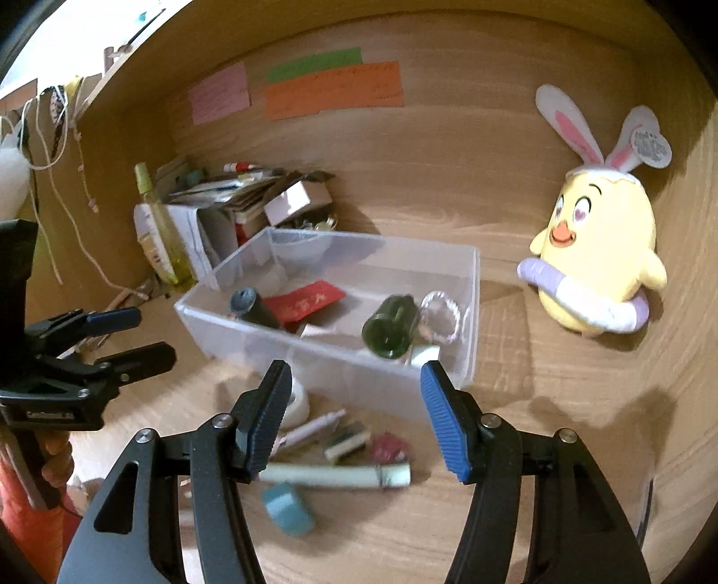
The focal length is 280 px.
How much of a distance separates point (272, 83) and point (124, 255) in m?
0.399

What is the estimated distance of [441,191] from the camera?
336 mm

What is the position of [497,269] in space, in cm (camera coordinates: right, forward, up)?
(19.8, 34.4, 3.9)

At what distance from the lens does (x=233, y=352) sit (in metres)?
0.242

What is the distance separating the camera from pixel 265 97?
12.80 inches

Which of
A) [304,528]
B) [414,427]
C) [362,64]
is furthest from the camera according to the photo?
[362,64]

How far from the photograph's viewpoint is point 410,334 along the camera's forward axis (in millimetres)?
216

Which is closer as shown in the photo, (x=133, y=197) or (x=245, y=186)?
(x=245, y=186)

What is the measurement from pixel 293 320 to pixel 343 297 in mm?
64

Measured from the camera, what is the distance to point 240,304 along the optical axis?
0.194 m

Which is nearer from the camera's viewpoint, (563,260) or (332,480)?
(332,480)

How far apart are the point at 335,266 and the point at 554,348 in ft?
0.874

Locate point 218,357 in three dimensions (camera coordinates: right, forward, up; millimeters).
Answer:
(-148, 272, -65)

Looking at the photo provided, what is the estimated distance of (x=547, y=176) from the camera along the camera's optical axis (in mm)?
261

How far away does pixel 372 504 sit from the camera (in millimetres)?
149

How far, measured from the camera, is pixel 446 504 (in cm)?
14.1

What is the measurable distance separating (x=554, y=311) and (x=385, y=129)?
0.295m

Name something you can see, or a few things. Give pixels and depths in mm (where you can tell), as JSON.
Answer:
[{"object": "dark green bottle", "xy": [391, 325], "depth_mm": 216}, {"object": "red card", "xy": [310, 301], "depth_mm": 302}, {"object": "clear plastic rectangular bin", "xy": [467, 287]}, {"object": "black cylinder", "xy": [251, 307], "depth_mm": 191}]
